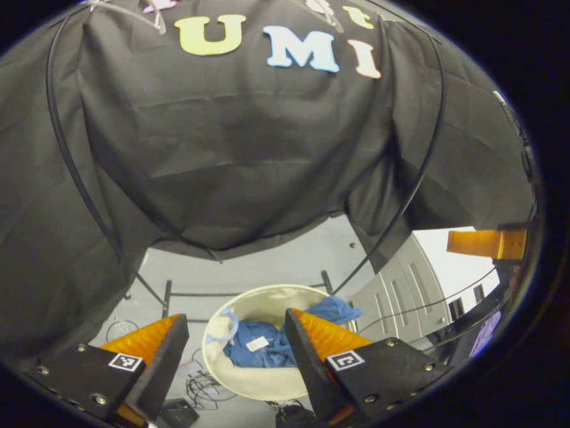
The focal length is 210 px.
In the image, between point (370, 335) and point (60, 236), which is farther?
point (370, 335)

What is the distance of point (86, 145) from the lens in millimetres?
534

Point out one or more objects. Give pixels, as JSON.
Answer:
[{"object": "round cream fabric laundry hamper", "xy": [261, 383]}, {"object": "crumpled blue knit garment", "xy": [267, 349]}]

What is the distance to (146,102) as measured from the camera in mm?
577

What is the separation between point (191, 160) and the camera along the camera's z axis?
0.79 m

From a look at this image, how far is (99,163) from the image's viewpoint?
63.1 cm

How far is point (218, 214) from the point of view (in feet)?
3.27

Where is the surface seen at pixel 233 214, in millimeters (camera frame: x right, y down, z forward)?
(-262, 0, 1027)

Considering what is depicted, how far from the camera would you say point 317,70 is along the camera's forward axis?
0.73 meters

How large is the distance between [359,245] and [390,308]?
2.122 ft

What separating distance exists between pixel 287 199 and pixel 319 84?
68.7 centimetres

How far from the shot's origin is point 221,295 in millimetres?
904

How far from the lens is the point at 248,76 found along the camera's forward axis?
2.168 ft

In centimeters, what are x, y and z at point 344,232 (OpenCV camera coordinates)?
(41.1, 14.2, 136.6)

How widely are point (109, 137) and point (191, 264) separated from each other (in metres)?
0.86

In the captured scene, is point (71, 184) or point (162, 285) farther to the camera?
point (162, 285)

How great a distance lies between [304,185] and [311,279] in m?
0.57

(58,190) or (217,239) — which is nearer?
(58,190)
